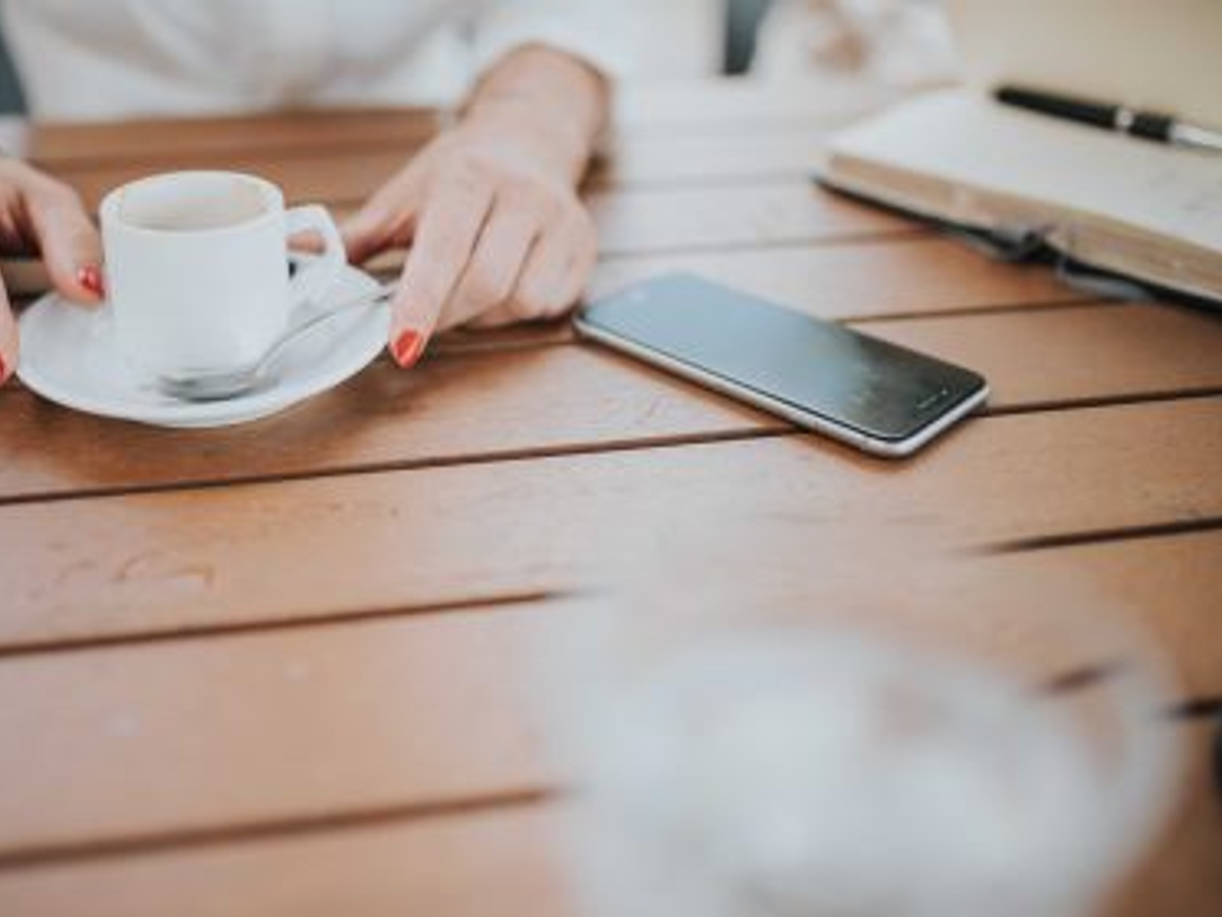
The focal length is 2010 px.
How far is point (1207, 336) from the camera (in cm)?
66.1
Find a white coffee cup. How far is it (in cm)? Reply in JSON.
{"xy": [208, 271], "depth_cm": 58.7}
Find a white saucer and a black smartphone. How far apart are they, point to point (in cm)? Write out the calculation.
White saucer: pixel (133, 396), depth: about 60.6 cm
Black smartphone: pixel (786, 363), depth: about 63.1 cm
Offset in the image plane: about 20.1 cm
Depth offset = 63.1 - 60.6 = 2.5 cm
Total distance = sqrt(offset in the image plane^2 + depth offset^2) = sqrt(20.1^2 + 2.5^2) = 20.3 cm
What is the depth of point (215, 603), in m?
0.542
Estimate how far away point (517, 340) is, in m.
0.662
